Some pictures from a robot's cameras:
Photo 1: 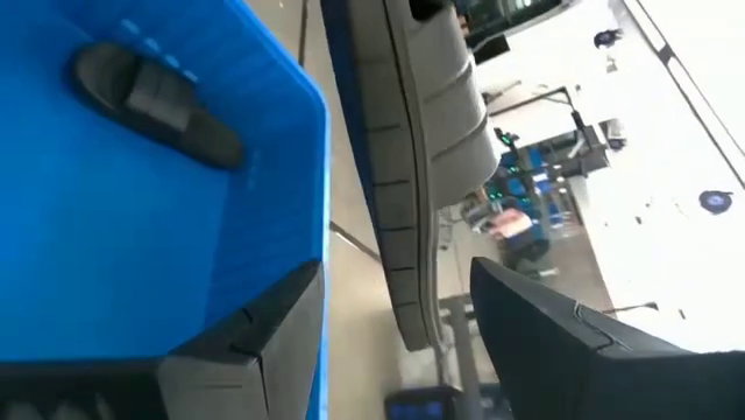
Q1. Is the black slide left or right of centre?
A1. Left

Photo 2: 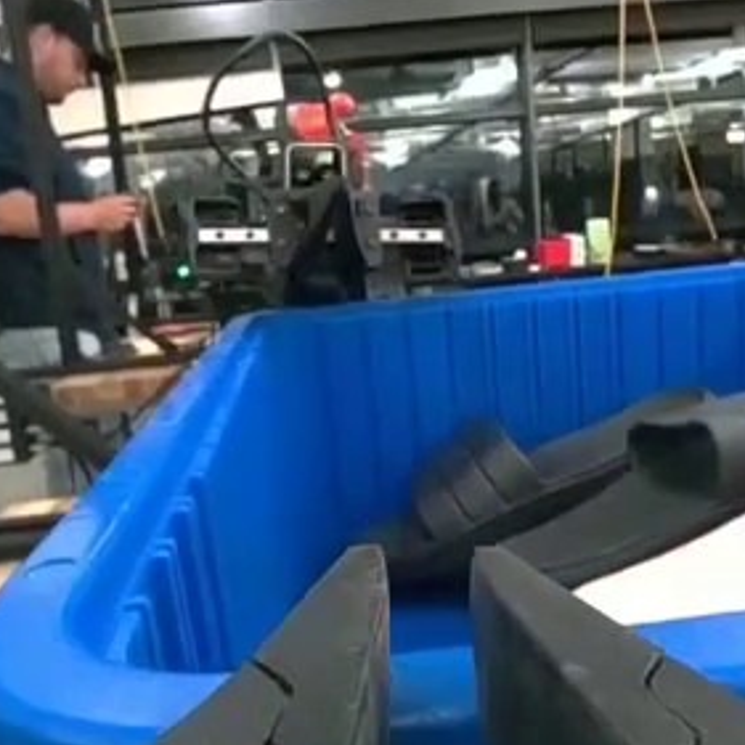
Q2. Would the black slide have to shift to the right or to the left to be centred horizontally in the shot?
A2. Left

